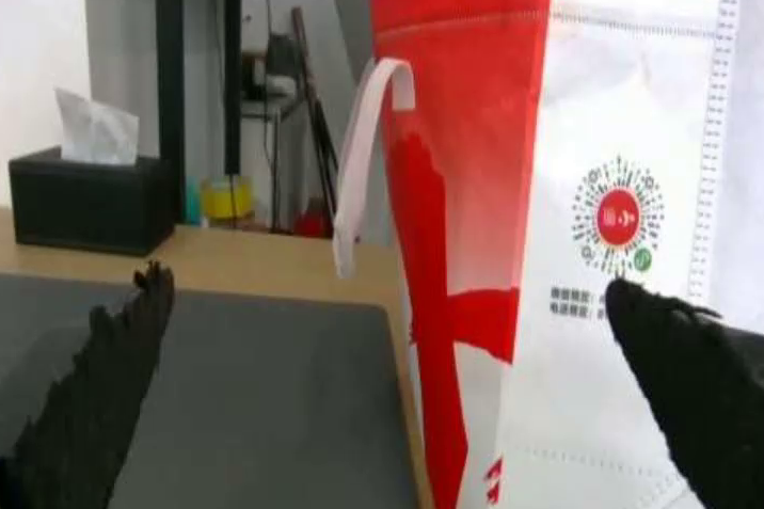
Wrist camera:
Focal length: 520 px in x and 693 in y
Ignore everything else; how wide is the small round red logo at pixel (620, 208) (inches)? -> Somewhere near 0.8 inches.
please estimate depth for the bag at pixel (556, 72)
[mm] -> Depth: 253 millimeters.
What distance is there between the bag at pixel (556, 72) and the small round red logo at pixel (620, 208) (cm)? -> I'd say 6.1 centimeters.
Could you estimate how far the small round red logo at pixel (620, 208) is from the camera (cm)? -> Estimated at 25.9 centimeters.
